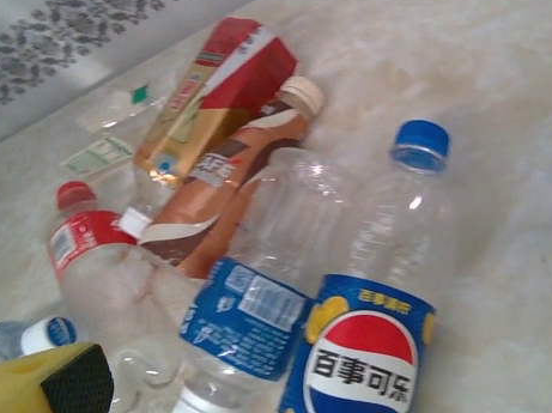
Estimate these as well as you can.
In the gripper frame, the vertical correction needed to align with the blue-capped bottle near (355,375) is 7.9cm down.
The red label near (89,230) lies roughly 30.4cm from the fingertips.
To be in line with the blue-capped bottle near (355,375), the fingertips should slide 0.7cm right.
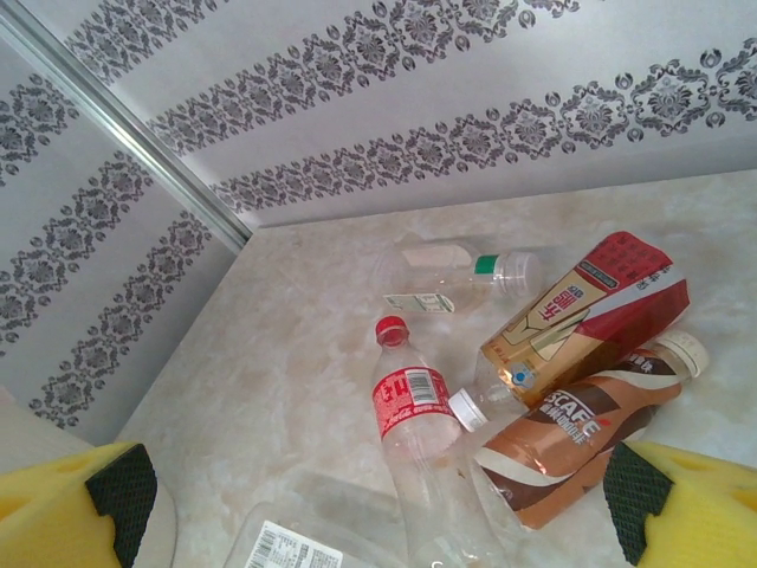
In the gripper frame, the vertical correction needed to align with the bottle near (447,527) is 21.4cm down.
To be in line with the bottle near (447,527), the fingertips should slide 4.8cm right.
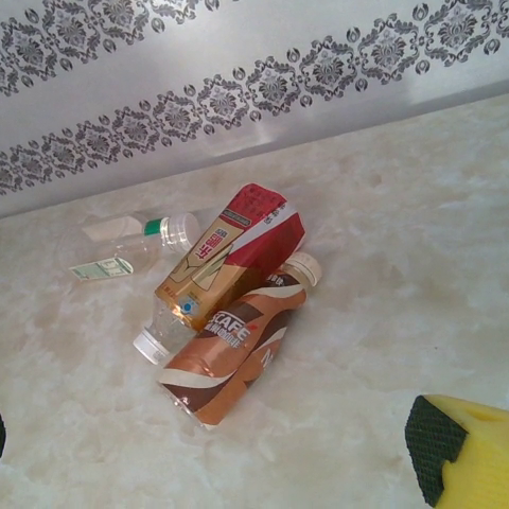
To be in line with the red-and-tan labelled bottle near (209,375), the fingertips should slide 0.4cm right.
